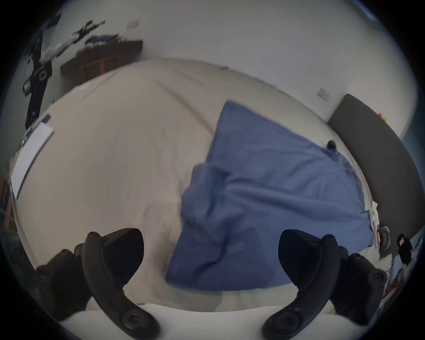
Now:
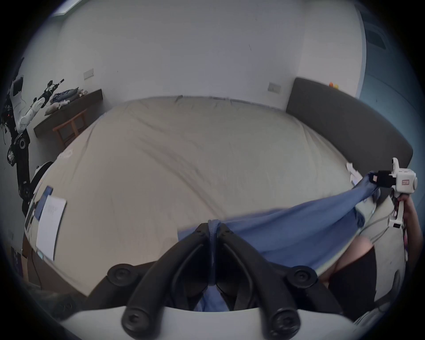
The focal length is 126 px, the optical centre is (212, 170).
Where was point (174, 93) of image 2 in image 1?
[219, 62]
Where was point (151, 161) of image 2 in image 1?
[179, 106]
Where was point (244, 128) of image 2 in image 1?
[294, 118]
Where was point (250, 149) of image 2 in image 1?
[303, 141]
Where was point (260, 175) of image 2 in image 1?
[315, 175]
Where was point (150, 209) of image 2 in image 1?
[152, 168]
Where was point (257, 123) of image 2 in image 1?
[305, 120]
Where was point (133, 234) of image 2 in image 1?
[107, 203]
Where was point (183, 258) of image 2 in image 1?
on the gripper
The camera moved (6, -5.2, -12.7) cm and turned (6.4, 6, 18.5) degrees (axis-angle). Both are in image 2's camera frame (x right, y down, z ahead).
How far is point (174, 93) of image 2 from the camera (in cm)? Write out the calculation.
In image 1: (219, 62)
Lens distortion: too large to triangulate
Depth ≈ 111.8 cm
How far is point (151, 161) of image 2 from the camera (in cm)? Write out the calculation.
In image 1: (179, 106)
Lens distortion: too large to triangulate
Depth ≈ 38.8 cm
